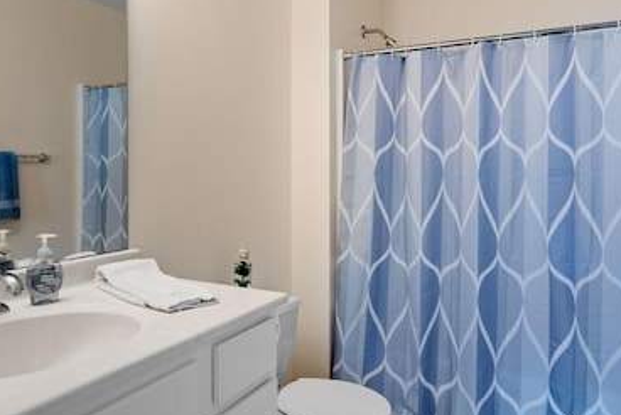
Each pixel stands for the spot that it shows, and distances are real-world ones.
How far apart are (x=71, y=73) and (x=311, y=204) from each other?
130 cm

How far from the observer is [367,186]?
2.34 meters

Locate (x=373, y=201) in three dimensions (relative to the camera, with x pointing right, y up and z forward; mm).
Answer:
(287, 31, 2330)

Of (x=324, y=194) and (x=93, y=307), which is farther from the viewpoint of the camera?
(x=324, y=194)

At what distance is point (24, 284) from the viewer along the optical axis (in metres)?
1.15

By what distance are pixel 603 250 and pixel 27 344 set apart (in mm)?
1970

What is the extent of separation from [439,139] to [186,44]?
1179 mm

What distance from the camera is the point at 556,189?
206cm

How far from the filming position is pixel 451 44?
2213 mm

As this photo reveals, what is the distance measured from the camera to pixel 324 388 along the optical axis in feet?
6.09

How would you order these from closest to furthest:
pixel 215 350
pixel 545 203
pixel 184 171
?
pixel 215 350
pixel 184 171
pixel 545 203

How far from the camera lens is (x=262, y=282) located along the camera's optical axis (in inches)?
85.3

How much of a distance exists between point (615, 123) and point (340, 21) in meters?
1.25

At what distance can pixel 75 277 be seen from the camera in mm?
1364

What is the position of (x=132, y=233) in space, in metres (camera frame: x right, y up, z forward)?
(-0.57, -0.08, 1.55)

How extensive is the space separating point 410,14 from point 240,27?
132 centimetres

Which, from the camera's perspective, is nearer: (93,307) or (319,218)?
(93,307)

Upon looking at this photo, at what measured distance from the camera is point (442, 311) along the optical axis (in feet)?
7.36

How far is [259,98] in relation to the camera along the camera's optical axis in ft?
7.02

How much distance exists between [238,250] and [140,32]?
891 mm

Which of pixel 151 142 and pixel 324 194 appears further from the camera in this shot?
pixel 324 194

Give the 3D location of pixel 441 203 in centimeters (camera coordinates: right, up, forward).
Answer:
(57, 2, 225)

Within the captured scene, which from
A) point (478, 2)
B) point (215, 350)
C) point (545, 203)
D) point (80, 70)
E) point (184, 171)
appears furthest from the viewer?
point (478, 2)
